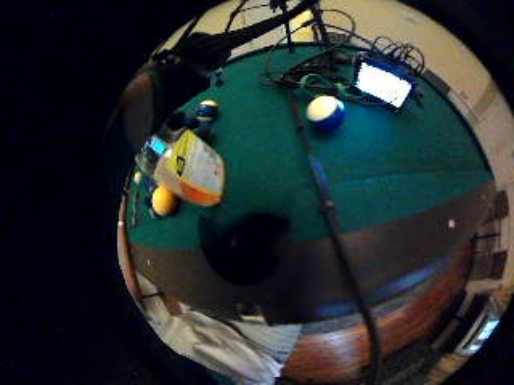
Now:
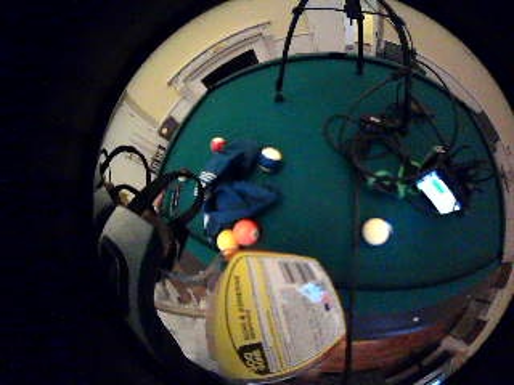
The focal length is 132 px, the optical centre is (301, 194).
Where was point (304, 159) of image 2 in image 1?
[240, 104]
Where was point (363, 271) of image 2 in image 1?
[331, 166]
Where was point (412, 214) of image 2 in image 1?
[361, 110]
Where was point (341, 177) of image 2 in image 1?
[275, 102]
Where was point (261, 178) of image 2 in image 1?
[201, 131]
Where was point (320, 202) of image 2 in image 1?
[257, 122]
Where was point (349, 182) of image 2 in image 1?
[284, 102]
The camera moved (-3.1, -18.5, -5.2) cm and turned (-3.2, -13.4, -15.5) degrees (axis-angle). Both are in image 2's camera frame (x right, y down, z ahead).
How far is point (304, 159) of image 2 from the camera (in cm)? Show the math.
In image 1: (240, 104)
Lens distortion: too large to triangulate
Depth: about 32.2 cm
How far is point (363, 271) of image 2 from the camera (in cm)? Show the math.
In image 1: (331, 166)
Lens distortion: too large to triangulate
Depth: about 21.2 cm
